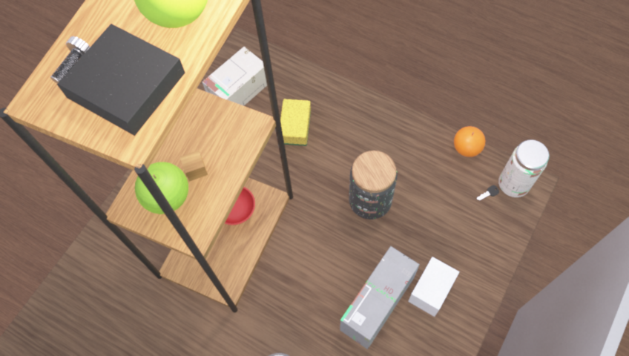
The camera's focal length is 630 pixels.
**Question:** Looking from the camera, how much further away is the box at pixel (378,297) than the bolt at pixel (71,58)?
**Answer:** 44.0 centimetres.

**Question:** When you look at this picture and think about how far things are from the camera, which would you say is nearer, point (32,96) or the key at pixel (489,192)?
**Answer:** Point (32,96).

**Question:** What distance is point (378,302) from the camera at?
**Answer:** 108.7 centimetres.

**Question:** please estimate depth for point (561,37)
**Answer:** 250.9 centimetres.

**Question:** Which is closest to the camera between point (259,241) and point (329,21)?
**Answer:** Point (259,241).

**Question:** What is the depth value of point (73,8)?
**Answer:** 265.2 centimetres.

